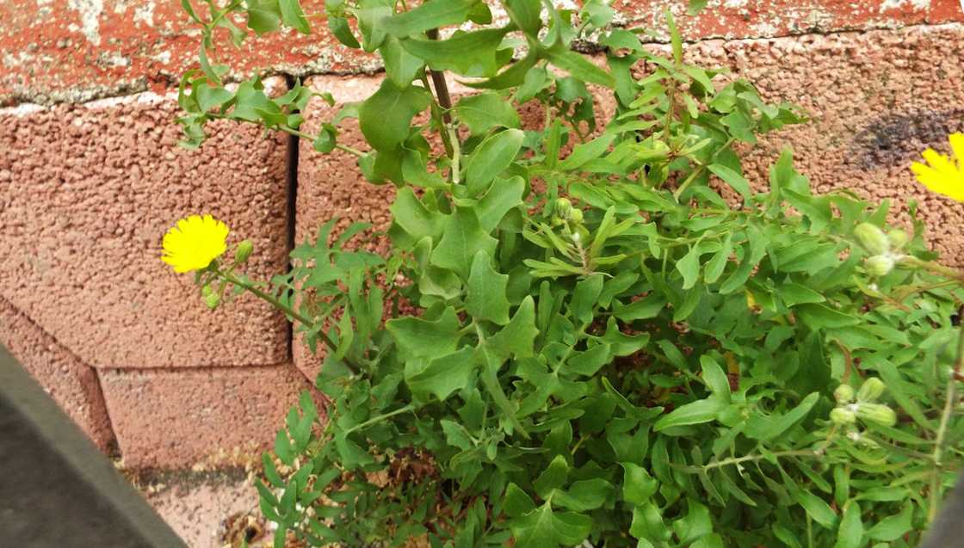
farther object (the spot at (193,160) | the plant stem @ (288,313)) ... The spot at (193,160).
the spot at (474,110) depth from viewpoint ... 512 millimetres.
sensor-to-spot at (101,64) distance ... 726 millimetres.
